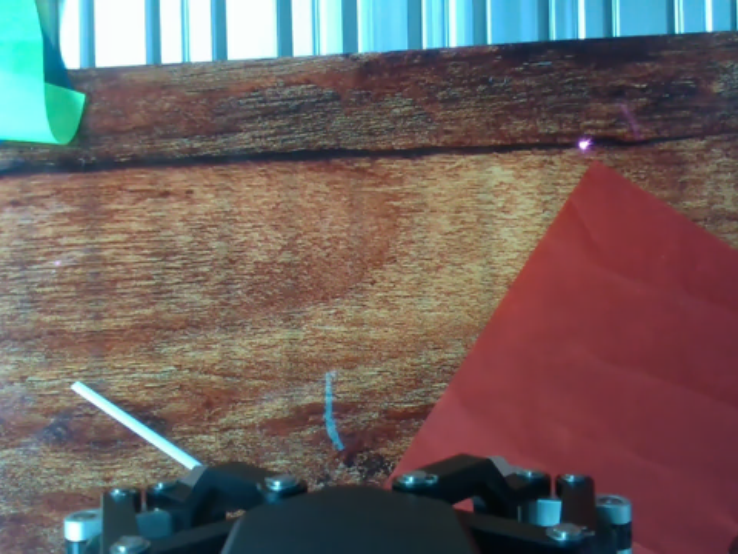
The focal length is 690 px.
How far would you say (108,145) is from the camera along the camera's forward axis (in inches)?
16.55

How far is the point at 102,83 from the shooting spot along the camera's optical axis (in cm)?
42.0

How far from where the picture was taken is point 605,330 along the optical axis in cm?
42.9

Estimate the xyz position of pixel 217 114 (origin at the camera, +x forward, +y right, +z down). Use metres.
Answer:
(0.422, -0.092, -0.099)

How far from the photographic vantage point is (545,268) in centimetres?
42.8

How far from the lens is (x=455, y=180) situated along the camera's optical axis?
42.6cm

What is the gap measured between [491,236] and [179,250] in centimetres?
19.1

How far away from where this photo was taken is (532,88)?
42.7cm

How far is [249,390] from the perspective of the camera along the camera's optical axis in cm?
42.5

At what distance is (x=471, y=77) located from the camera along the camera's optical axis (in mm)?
426

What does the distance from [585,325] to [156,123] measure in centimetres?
28.9

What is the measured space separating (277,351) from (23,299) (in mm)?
156

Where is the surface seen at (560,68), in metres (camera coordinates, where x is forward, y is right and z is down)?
(0.427, 0.117, -0.128)

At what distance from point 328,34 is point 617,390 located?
0.280 metres

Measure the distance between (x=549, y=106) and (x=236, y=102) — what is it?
0.192 m

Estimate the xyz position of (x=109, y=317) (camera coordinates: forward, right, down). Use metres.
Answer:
(0.422, -0.158, 0.025)

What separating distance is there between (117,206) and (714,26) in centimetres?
38.1

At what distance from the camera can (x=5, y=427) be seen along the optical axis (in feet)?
1.379
